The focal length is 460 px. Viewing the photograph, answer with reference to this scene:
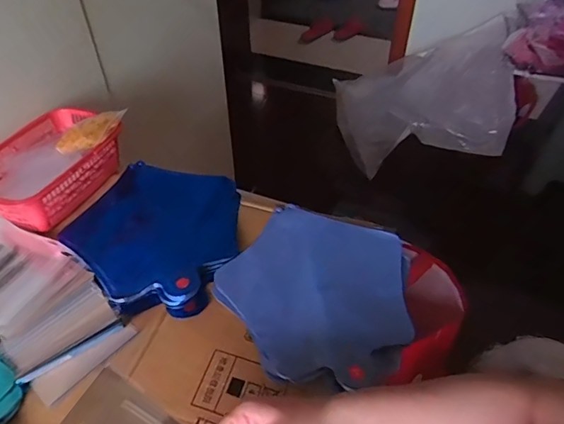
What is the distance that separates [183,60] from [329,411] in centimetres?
115.5

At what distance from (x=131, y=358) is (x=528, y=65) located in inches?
69.97

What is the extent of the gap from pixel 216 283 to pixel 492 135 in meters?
1.589

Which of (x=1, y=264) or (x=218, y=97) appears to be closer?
(x=1, y=264)

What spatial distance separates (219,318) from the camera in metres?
0.552

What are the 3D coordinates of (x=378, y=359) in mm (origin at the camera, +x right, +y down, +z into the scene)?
(110, 167, 521)

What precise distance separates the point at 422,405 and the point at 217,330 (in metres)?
0.243

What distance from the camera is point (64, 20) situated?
763 mm

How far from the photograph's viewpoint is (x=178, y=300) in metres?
0.554

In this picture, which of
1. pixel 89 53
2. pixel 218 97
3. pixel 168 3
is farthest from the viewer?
pixel 218 97

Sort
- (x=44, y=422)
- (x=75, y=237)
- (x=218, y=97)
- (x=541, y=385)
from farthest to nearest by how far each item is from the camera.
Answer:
1. (x=218, y=97)
2. (x=75, y=237)
3. (x=44, y=422)
4. (x=541, y=385)

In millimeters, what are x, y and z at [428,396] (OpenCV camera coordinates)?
(132, 166, 413)

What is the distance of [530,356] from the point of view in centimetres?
86.4

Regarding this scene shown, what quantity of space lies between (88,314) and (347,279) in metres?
0.320

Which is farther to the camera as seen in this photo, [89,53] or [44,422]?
[89,53]

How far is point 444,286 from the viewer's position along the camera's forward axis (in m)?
0.850

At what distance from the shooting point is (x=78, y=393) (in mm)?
482

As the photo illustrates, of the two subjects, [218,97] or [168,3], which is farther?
[218,97]

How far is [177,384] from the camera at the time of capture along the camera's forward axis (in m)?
0.498

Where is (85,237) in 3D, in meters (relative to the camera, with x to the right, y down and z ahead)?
(-0.273, 0.036, 0.640)

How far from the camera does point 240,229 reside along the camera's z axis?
64.6cm

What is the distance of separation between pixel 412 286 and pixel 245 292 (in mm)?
420

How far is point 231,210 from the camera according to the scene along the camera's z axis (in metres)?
0.661
